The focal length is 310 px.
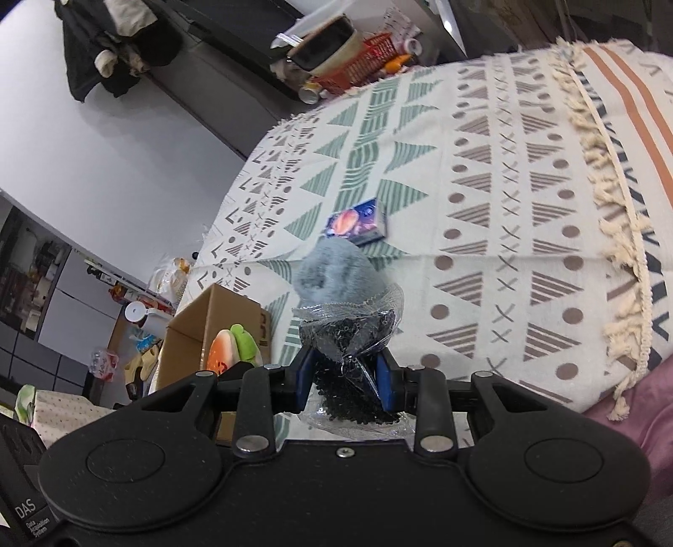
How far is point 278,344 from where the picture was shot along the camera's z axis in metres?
0.371

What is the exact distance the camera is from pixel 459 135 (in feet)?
1.124

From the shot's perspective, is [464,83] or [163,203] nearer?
[464,83]

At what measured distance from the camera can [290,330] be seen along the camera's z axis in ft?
1.206

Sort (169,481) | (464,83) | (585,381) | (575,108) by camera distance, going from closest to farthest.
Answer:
(169,481), (585,381), (575,108), (464,83)

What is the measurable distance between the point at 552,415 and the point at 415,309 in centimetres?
22.5

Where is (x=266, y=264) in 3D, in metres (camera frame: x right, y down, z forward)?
(-0.113, -0.020, 0.441)

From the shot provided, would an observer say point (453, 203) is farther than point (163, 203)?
No

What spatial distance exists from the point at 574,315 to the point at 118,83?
1.667 meters

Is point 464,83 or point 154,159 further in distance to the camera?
point 154,159

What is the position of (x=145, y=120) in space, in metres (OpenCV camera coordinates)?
(-0.992, -0.778, 1.182)

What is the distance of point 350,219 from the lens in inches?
13.71

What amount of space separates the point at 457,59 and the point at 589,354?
698 mm

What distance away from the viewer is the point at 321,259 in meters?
0.293

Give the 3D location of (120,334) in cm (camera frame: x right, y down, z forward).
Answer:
(-180.8, 45.8, 201.4)

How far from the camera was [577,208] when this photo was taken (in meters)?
0.225

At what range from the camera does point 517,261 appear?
236mm

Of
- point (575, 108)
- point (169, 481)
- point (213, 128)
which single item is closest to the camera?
point (169, 481)

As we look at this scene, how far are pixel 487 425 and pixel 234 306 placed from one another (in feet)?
1.112

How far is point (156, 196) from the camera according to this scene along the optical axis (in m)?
1.285

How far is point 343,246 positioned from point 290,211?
0.245 m

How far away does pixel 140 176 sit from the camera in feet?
3.974

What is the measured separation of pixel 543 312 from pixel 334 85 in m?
0.603
